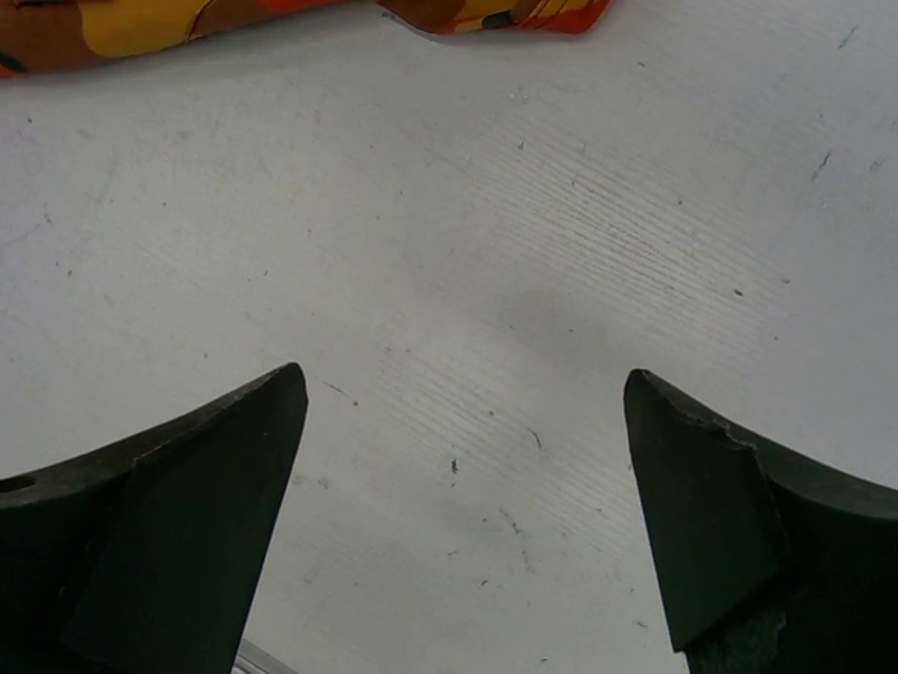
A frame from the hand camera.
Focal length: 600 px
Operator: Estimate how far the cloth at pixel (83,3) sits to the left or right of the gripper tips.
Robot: 0.192 meters left.
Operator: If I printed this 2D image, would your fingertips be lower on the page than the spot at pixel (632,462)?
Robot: No.
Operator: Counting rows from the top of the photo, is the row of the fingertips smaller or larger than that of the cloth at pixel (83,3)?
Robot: Larger.
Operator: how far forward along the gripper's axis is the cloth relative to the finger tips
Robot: About 0.216 meters.
